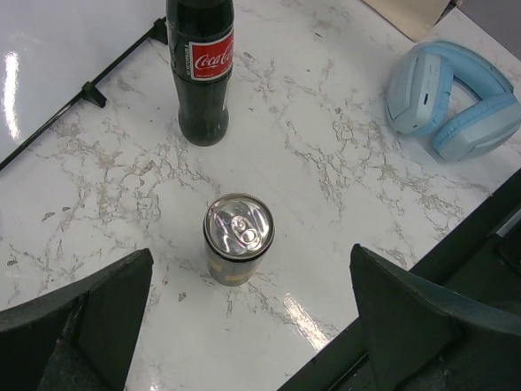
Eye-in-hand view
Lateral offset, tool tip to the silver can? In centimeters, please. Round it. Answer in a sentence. The lateral offset of the silver can from the gripper fingertips is 1 centimeter to the left.
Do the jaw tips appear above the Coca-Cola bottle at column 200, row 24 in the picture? No.
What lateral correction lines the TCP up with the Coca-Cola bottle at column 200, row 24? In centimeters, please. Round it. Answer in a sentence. The sideways correction needed to align the end effector with the Coca-Cola bottle is 4 centimeters to the left.
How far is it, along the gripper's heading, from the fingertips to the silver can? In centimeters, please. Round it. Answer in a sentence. In the gripper's forward direction, the gap from the tips to the silver can measures 8 centimeters.
